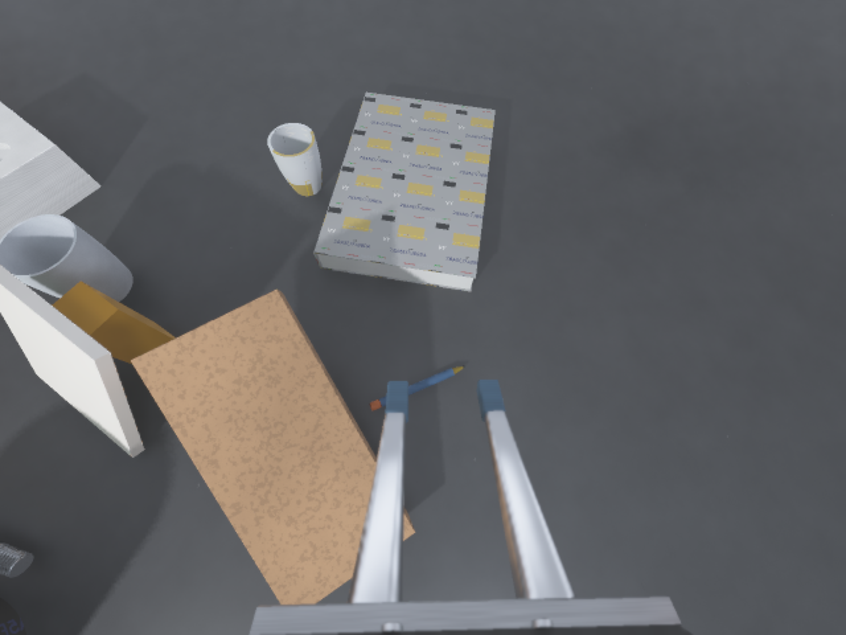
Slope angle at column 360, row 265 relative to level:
90°
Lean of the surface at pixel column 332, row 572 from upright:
67°
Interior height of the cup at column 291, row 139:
6.1 cm
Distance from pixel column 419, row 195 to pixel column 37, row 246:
35.9 cm
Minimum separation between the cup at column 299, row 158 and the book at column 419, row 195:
2.2 cm
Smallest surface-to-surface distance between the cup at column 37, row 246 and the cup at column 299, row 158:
17.9 cm
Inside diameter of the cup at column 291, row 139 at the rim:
4.2 cm
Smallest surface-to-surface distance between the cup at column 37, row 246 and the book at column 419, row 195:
18.7 cm
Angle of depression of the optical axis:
67°
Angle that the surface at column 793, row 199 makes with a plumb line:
90°
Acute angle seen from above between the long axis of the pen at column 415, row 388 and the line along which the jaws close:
23°
